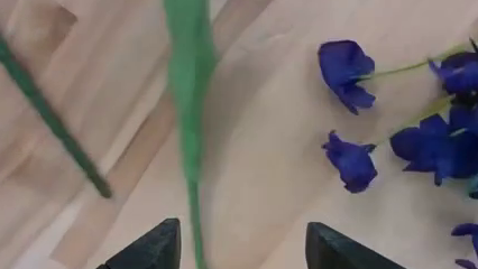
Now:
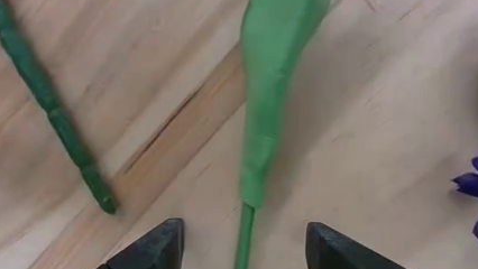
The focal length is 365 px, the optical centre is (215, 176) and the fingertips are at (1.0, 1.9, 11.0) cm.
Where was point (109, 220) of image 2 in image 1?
[107, 203]
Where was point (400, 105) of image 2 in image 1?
[277, 105]
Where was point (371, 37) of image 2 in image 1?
[250, 68]
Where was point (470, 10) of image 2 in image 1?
[306, 44]
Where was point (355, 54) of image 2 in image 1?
[242, 79]
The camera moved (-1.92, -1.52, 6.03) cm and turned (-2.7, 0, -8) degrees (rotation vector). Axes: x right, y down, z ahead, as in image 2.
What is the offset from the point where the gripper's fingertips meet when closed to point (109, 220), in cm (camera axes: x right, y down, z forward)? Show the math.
Same point in image 1: (107, 203)
Lens distortion: small
Corrected for the turn = (107, 203) rotated by (2.7, 0, 8) degrees = (106, 171)
Parallax in y = 171 − 220 = -49 px
Pixels from centre = 171 − 176 = -5 px
Depth = (focal length × move down − pixels from centre × move ahead) ÷ parallax = (365 × (-1.52) − (-5) × 6.03) ÷ (-49) = (-554.8 − (-30.15)) ÷ (-49) = -524.65 ÷ (-49) = 10.7 cm
Right of the camera = (x − centre x) × depth ÷ focal length = (109 − 215) × 10.7 ÷ 365 = -3.1 cm
Down from the camera = (y − centre y) × depth ÷ focal length = (220 − 176) × 10.7 ÷ 365 = 1.3 cm
Offset = (right, down, depth) − fingertips = (-3.1, 1.3, 10.7) − (1.0, 1.9, 11.0) = (-4.1, -0.6, -0.3) cm
Between the fingers? maybe
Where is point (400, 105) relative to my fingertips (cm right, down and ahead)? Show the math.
Same point in image 1: (277, 105)
Lens distortion: small
Corrected for the turn = (277, 105) rotated by (2.7, 0, 8) degrees = (288, 96)
Parallax in x = 288 − 400 = -112 px
Pixels from centre = 288 − 215 = 73 px
Depth = (focal length × move right − pixels from centre × move ahead) ÷ parallax = (365 × (-1.92) − 73 × 6.03) ÷ (-112) = (-700.8 − 440.19) ÷ (-112) = -1140.99 ÷ (-112) = 10.2 cm
Right of the camera = (x − centre x) × depth ÷ focal length = (400 − 215) × 10.2 ÷ 365 = 5.2 cm
Down from the camera = (y − centre y) × depth ÷ focal length = (105 − 176) × 10.2 ÷ 365 = -2.0 cm
Offset = (right, down, depth) − fingertips = (5.2, -2.0, 10.2) − (1.0, 1.9, 11.0) = (4.2, -3.9, -0.8) cm
Between the fingers? no
